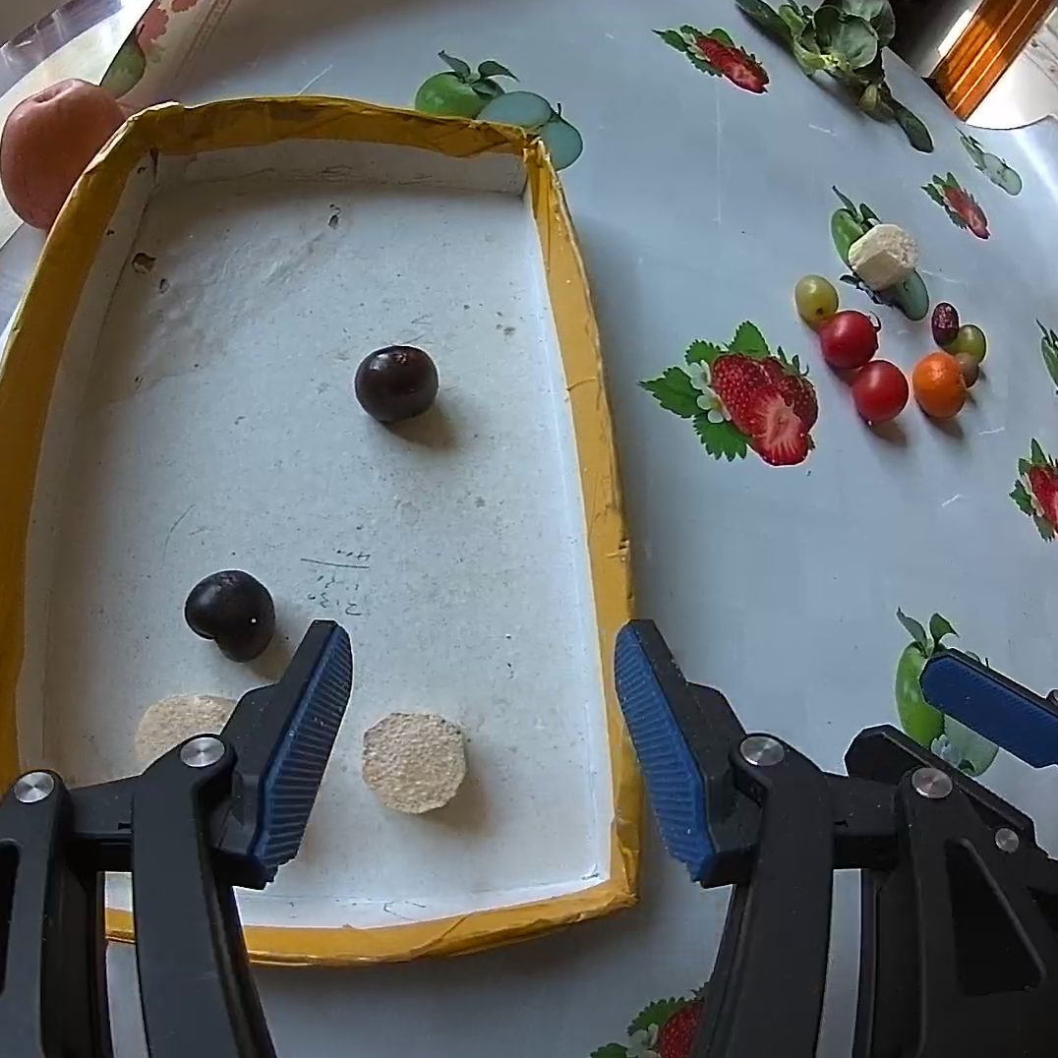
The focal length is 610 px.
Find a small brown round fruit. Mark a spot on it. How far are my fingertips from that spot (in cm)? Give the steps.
Where the fingertips would meet: at (479, 636), depth ≈ 13.1 cm
Small brown round fruit: at (393, 383), depth ≈ 19.6 cm
Forward = object depth − fingertip depth = 19.6 − 13.1 = 6.5 cm
Right of the fingertips ≈ -2.8 cm
Down from the fingertips ≈ -6.6 cm
Straight-line distance = √(forward² + right² + down²) = √(6.5² + (-2.8)² + (-6.6)²) = 9.7 cm
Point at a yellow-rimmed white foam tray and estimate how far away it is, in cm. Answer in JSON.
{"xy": [175, 429], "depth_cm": 19.5}
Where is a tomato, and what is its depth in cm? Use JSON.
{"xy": [880, 393], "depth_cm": 24.3}
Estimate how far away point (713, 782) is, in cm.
7.1
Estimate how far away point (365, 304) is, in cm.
22.9
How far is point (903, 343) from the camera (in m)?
0.290
